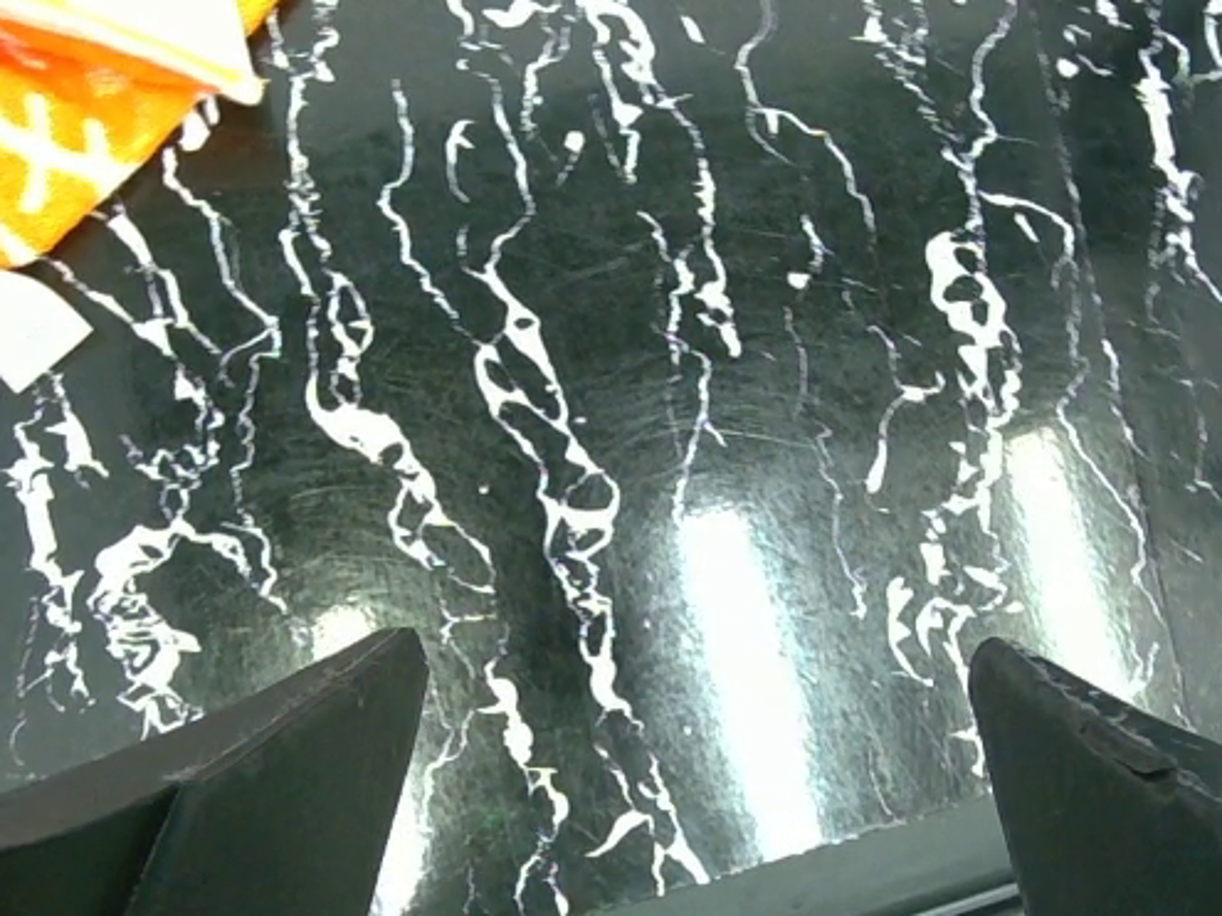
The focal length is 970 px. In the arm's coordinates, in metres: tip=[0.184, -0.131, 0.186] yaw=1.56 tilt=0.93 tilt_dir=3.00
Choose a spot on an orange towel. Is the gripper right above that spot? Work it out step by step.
Orange towel: at (67, 53)
Spot straight below the gripper: (609, 620)
Error right in the image: about -0.163 m
Error up in the image: about 0.164 m
Image right, in the arm's axes = (cos(yaw), sin(yaw)) = (cos(1.56), sin(1.56)) = (0.011, 1.000)
Image up, in the arm's axes = (-sin(yaw), cos(yaw)) = (-1.000, 0.011)
Move = error right * image right + error up * image up = -0.163 * (0.011, 1.000) + 0.164 * (-1.000, 0.011) = (-0.166, -0.161) m
Target = tip + move = (0.184, -0.131) + (-0.166, -0.161) = (0.018, -0.292) m
Distance to move = sqrt((-0.166)^2 + (-0.161)^2) = 0.231 m
Lined up (within 0.02 m)? 0.231 >= 0.02, so no
